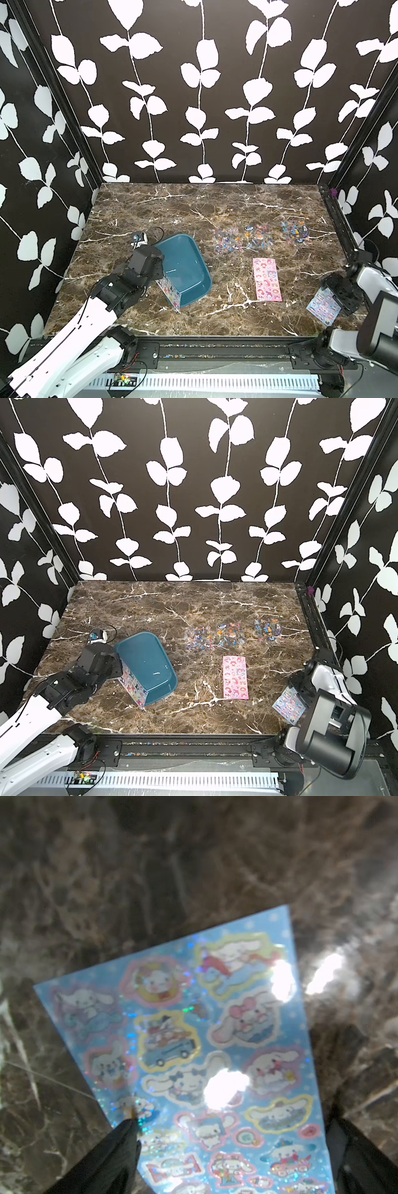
> To aim at the light-blue sheet at pixel <209, 1037>, where should the TCP go, across and up or down (meters)? Round it.
left 0.01 / up 0.04
